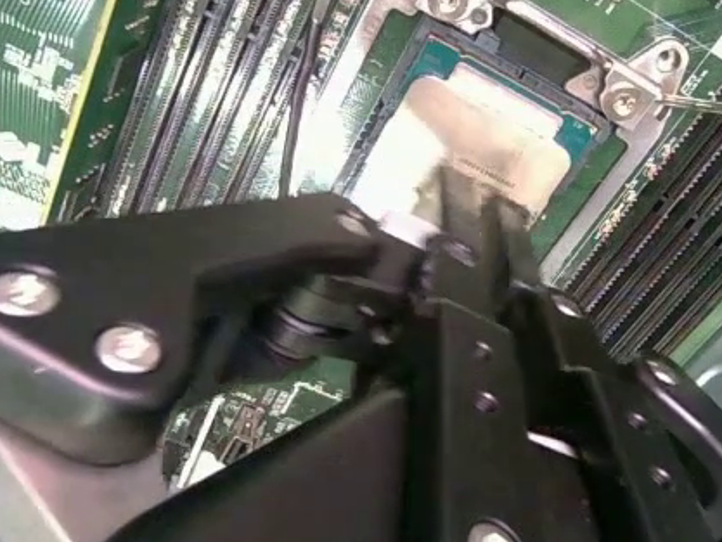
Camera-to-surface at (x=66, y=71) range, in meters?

I'd say 0.170 m.

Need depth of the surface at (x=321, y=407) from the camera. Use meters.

0.222 m from the camera.

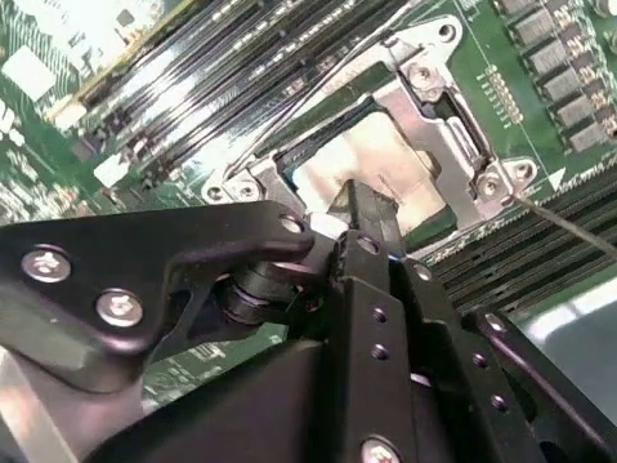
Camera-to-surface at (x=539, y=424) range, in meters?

I'd say 0.104 m.

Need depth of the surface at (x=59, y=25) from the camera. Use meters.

0.162 m from the camera.

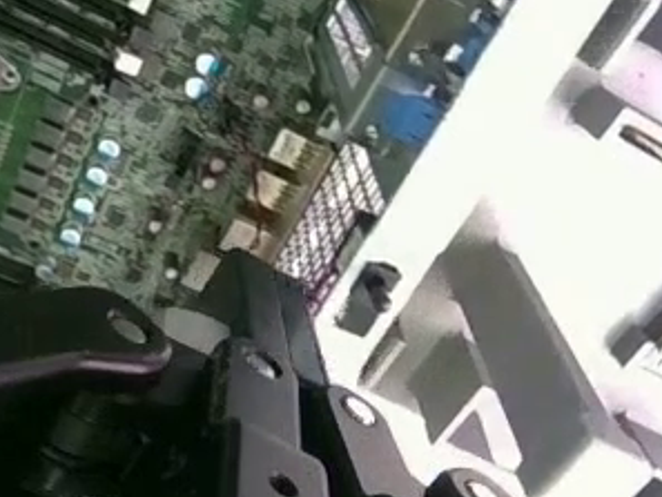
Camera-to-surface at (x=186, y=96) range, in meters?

I'd say 0.340 m.

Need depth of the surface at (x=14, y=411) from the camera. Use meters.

0.098 m from the camera.

